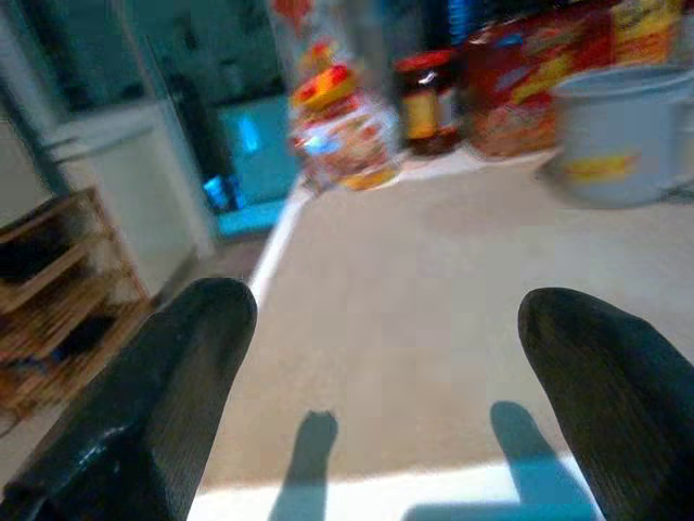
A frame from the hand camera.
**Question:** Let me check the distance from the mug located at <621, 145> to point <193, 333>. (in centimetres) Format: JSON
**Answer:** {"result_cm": 30.6}

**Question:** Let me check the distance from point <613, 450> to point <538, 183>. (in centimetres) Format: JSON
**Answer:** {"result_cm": 35.1}

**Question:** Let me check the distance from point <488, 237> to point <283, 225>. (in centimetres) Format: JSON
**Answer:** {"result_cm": 19.5}

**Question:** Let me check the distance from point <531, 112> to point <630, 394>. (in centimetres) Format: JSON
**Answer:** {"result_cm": 42.9}

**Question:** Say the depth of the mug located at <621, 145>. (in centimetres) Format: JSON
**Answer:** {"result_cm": 28.5}

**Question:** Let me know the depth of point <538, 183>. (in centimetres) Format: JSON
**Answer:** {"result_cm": 38.4}

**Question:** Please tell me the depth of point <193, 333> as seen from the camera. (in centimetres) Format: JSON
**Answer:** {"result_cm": 7.3}

